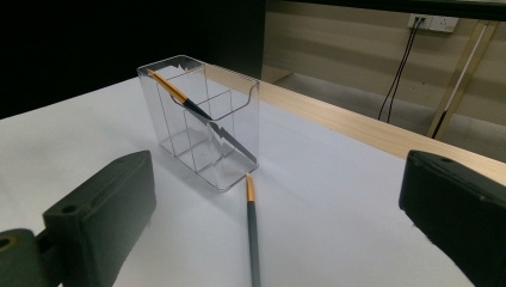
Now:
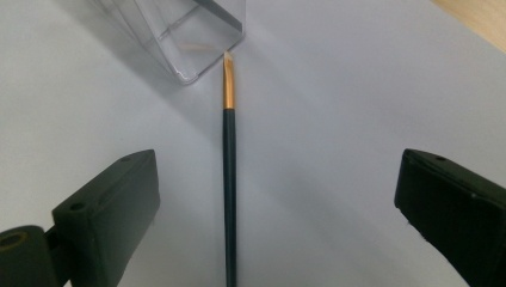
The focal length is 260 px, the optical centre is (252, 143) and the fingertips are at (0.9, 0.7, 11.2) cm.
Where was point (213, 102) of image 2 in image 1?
[239, 201]
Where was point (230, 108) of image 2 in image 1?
[252, 201]
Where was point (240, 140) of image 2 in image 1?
[259, 221]
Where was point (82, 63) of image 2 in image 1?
[157, 183]
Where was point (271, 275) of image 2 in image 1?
out of view
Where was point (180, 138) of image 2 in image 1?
[218, 221]
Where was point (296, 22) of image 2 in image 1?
[289, 158]
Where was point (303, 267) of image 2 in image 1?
out of view
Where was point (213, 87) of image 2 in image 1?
[239, 193]
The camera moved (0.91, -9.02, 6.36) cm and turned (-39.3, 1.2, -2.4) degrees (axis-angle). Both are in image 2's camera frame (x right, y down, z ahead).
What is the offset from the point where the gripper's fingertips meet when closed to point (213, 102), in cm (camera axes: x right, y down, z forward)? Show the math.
Match in image 1: (239, 201)
Lens distortion: small
Without the rotation = (239, 201) rotated by (39.3, -1.2, 2.4) degrees = (233, 11)
Parallax in y = 11 - 102 = -91 px
Pixels from centre = 11 - 143 = -132 px
Depth = (focal length * move down - pixels from centre * move ahead) / parallax = (260 * (-9.02) - (-132) * 6.36) / (-91) = (-2345.2 - (-839.52)) / (-91) = -1505.68 / (-91) = 16.5 cm
Right of the camera = (x - centre x) * depth / focal length = (213 - 252) * 16.5 / 260 = -2.5 cm
Down from the camera = (y - centre y) * depth / focal length = (102 - 143) * 16.5 / 260 = -2.6 cm
From the fingertips = (right, down, depth) - fingertips = (-2.5, -2.6, 16.5) - (0.9, 0.7, 11.2) = (-3.4, -3.3, 5.3) cm
Between the fingers? no
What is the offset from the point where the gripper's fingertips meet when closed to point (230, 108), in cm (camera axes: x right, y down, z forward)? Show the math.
Match in image 1: (252, 201)
Lens distortion: small
Without the rotation = (252, 201) rotated by (39.3, -1.2, 2.4) degrees = (248, 12)
Parallax in y = 12 - 108 = -96 px
Pixels from centre = 12 - 143 = -131 px
Depth = (focal length * move down - pixels from centre * move ahead) / parallax = (260 * (-9.02) - (-131) * 6.36) / (-96) = (-2345.2 - (-833.16)) / (-96) = -1512.04 / (-96) = 15.8 cm
Right of the camera = (x - centre x) * depth / focal length = (230 - 252) * 15.8 / 260 = -1.3 cm
Down from the camera = (y - centre y) * depth / focal length = (108 - 143) * 15.8 / 260 = -2.1 cm
From the fingertips = (right, down, depth) - fingertips = (-1.3, -2.1, 15.8) - (0.9, 0.7, 11.2) = (-2.2, -2.8, 4.6) cm
Between the fingers? no
